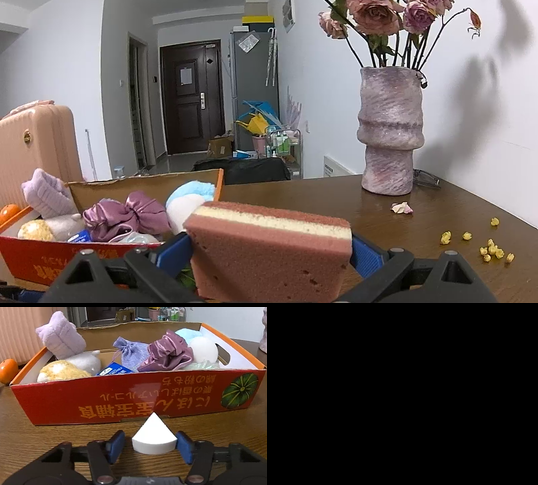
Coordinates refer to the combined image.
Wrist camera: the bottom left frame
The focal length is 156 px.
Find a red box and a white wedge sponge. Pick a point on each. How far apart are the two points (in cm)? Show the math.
Red box: at (110, 400), depth ≈ 15.8 cm
White wedge sponge: at (153, 436), depth ≈ 14.5 cm
Gap in the image plane ≈ 5.6 cm
Depth gap = 15.8 − 14.5 = 1.3 cm
Total distance = √(gap in the image plane² + depth gap²) = √(5.6² + 1.3²) = 5.7 cm
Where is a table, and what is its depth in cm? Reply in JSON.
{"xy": [48, 444], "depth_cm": 15.3}
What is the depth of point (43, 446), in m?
0.150
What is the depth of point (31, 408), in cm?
14.9
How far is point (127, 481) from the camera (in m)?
0.058
